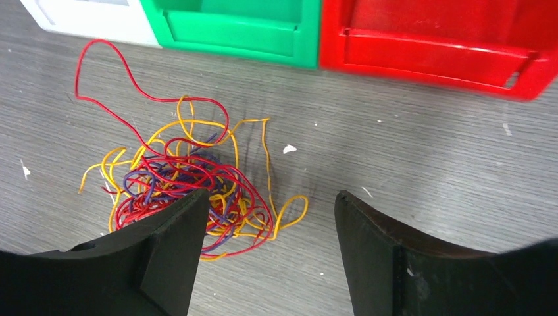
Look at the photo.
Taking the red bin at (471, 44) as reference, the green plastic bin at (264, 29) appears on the left side in the photo.
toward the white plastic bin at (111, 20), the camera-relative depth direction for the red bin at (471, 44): farther
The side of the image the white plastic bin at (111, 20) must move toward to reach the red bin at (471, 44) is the right.
